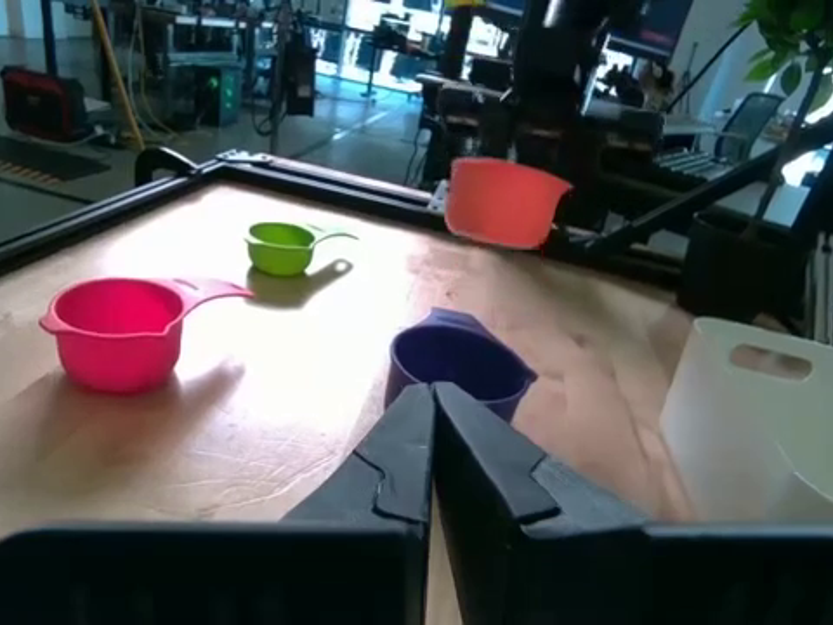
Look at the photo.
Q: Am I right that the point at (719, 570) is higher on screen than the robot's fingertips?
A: No.
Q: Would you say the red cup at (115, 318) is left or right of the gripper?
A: Left, as far as I can tell.
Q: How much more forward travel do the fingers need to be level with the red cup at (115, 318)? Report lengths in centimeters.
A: 24 centimetres.
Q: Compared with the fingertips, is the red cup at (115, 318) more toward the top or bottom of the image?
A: The red cup at (115, 318) is nearer the top of the image than the fingertips.
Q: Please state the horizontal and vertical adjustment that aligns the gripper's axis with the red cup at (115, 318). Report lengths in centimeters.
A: Shift 18 centimetres to the left and 7 centimetres down.
